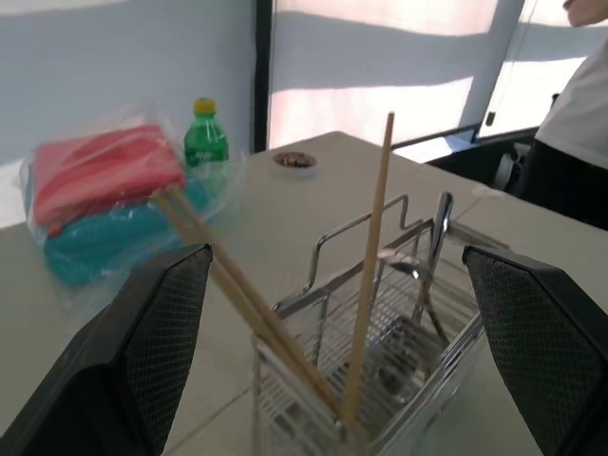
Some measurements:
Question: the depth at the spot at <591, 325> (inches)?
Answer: about 2.4 in

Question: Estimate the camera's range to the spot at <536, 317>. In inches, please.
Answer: about 2.8 in

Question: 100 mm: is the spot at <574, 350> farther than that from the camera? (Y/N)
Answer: N

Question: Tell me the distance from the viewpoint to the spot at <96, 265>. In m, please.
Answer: about 0.399 m

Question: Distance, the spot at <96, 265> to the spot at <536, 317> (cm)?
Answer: about 42.2 cm

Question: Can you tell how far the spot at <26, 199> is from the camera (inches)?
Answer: about 17.2 in

